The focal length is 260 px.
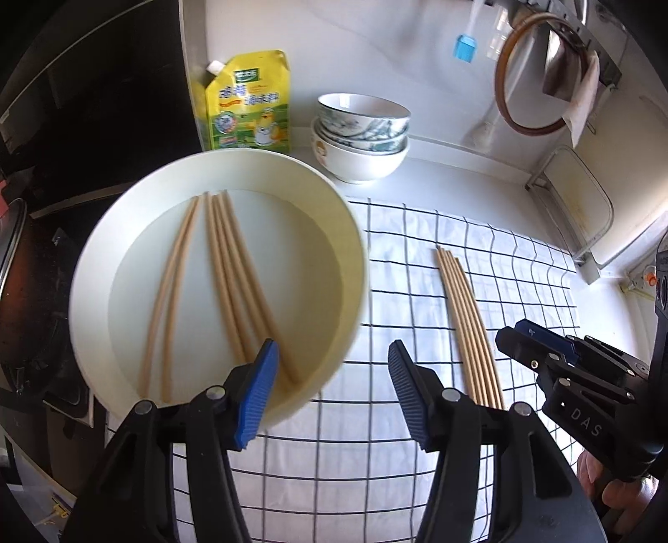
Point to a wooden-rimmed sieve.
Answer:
[543,71]

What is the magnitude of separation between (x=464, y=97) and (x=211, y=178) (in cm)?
41.4

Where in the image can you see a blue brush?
(466, 46)

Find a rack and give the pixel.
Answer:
[585, 217]

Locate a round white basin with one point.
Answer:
(100,255)

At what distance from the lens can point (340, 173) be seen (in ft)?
1.035

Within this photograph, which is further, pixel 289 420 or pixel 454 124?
pixel 454 124

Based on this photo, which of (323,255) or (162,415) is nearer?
(162,415)

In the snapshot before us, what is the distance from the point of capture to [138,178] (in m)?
0.305

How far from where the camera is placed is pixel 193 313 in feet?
0.701

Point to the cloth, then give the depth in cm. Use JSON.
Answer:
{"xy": [418, 251], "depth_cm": 30.7}

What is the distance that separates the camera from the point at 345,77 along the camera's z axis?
0.291m

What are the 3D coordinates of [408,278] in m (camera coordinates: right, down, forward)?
(0.086, -0.002, 0.288)

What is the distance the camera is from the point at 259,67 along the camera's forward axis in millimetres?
258

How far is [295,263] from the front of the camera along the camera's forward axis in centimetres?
25.2

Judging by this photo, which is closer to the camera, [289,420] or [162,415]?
[162,415]

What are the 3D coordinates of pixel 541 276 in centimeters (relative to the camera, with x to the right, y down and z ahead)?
(34.7, -0.7, 32.7)

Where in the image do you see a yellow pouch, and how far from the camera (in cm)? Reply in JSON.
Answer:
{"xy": [246, 105], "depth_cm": 29.6}

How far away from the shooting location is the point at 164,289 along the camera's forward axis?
0.217m

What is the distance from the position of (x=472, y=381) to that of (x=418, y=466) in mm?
108

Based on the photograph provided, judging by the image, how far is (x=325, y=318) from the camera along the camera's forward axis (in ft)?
0.752

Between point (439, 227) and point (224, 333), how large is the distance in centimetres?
28.6

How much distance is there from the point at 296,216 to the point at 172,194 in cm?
16.0
